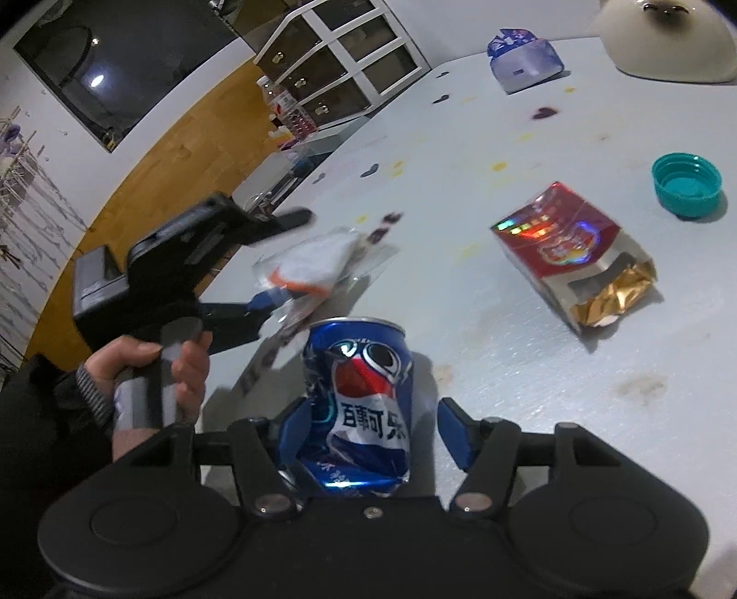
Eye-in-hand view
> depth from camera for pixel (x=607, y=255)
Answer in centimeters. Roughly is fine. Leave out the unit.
13
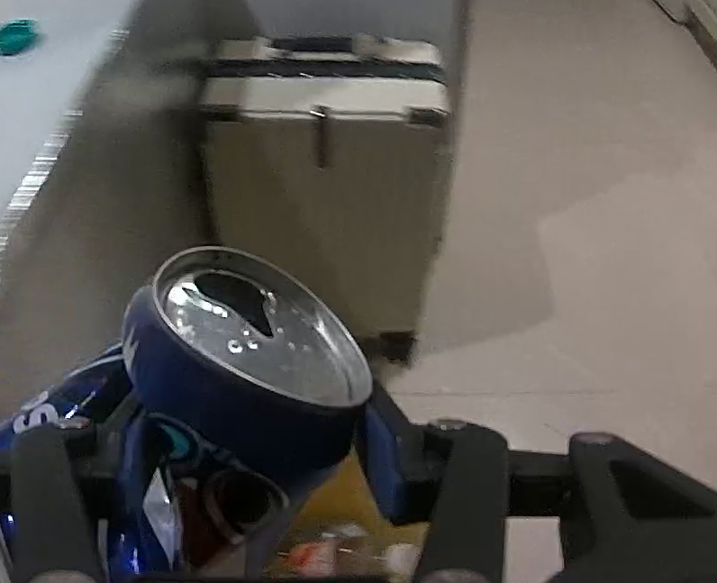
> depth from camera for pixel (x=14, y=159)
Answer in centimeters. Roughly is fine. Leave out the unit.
45
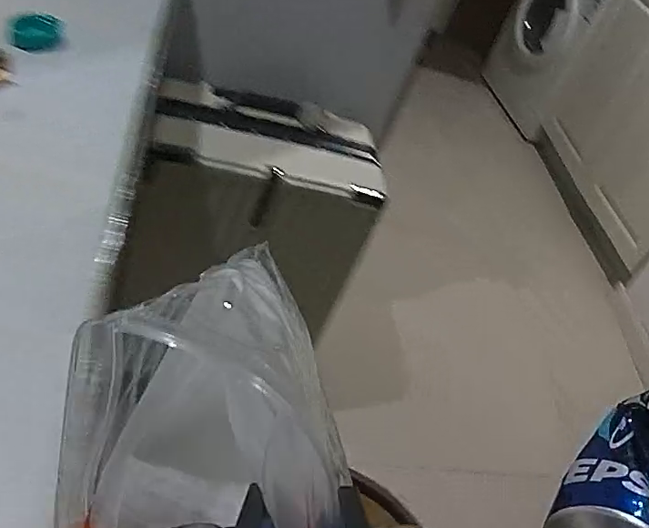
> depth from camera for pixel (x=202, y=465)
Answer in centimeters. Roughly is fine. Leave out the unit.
14
